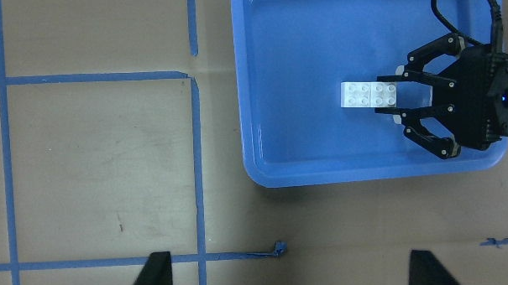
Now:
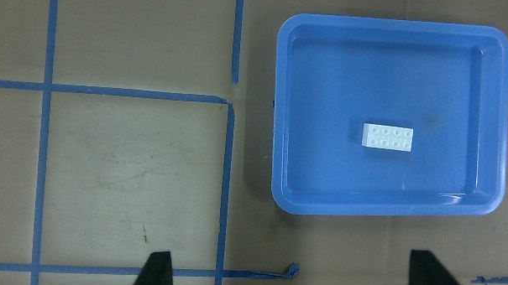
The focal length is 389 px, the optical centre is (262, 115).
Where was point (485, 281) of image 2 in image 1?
[497, 242]
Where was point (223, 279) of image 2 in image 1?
[207, 263]
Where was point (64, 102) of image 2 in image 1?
[20, 95]
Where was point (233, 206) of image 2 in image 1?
[208, 186]
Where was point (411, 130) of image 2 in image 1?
[393, 84]
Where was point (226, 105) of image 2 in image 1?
[188, 79]
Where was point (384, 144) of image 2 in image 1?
[363, 102]
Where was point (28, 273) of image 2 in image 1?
[9, 272]
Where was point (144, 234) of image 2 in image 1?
[119, 223]
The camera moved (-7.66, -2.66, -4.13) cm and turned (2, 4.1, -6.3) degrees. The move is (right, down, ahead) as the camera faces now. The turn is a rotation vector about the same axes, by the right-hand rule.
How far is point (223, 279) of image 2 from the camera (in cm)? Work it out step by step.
Same point in image 1: (207, 263)
Lens distortion: small
Corrected for the turn = (207, 263) rotated by (-2, -4.1, 6.3) degrees = (160, 272)
Shift in x = 160 - 223 = -63 px
Pixels from centre = 160 - 262 = -102 px
Depth = (focal length * move right - pixels from centre * move ahead) / shift = (389 * (-7.66) - (-102) * (-4.13)) / (-63) = (-2979.74 - 421.26) / (-63) = -3401 / (-63) = 54.0 cm
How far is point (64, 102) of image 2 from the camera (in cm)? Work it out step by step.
Same point in image 1: (20, 95)
Lens distortion: small
Corrected for the turn = (20, 95) rotated by (-2, -4.1, 6.3) degrees = (-17, 79)
Shift in x = -17 - 64 = -81 px
Pixels from centre = -17 - 262 = -279 px
Depth = (focal length * move right - pixels from centre * move ahead) / shift = (389 * (-7.66) - (-279) * (-4.13)) / (-81) = (-2979.74 - 1152.27) / (-81) = -4132.01 / (-81) = 51.0 cm
